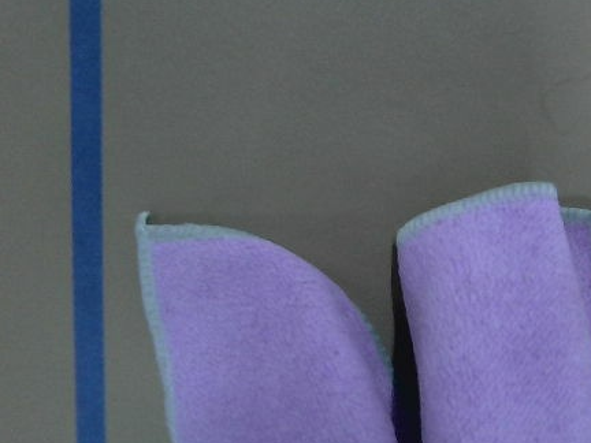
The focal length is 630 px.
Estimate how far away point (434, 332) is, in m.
0.188
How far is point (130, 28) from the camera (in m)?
0.206
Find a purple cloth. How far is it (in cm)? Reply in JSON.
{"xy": [274, 372], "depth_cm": 19.7}
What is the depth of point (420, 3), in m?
0.211
